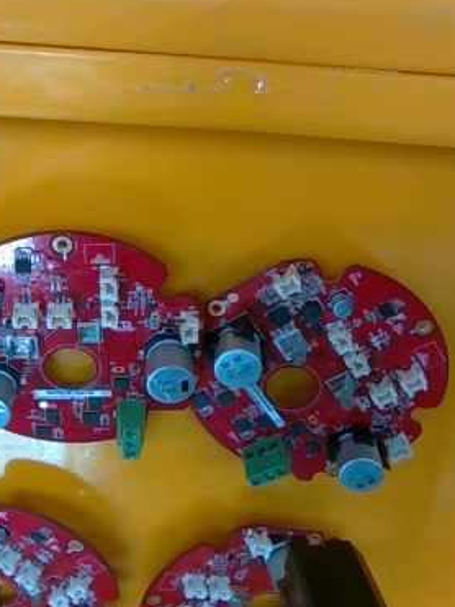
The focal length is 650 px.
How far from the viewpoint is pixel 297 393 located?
0.791 feet

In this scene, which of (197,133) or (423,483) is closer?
(197,133)

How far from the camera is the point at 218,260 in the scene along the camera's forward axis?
219mm

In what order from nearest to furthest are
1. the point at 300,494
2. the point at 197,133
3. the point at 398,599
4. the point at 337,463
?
the point at 197,133
the point at 337,463
the point at 300,494
the point at 398,599

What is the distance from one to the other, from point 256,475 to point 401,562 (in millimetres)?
90

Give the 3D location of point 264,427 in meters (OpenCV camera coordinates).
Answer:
(0.013, 0.046, 0.245)

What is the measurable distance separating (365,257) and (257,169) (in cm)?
5.0

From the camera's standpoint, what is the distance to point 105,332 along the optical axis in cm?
21.5

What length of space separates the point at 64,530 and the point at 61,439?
3.6cm

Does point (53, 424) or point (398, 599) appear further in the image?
point (398, 599)

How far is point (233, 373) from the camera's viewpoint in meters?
0.217

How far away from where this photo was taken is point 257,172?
0.208 metres

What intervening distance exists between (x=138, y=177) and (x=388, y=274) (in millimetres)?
93

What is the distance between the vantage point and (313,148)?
0.206 meters

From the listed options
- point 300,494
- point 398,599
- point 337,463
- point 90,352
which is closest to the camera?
point 90,352

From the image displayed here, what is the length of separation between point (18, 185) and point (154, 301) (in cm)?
5.8

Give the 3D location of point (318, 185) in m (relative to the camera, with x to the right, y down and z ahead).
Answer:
(0.029, -0.039, 0.212)

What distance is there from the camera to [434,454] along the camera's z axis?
267 mm

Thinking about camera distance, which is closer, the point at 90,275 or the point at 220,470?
the point at 90,275

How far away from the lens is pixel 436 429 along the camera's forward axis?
0.858ft

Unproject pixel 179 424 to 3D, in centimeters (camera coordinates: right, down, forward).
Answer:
(-1.9, 4.6, 24.7)

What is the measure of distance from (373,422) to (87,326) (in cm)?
11.1

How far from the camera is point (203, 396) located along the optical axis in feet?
0.778
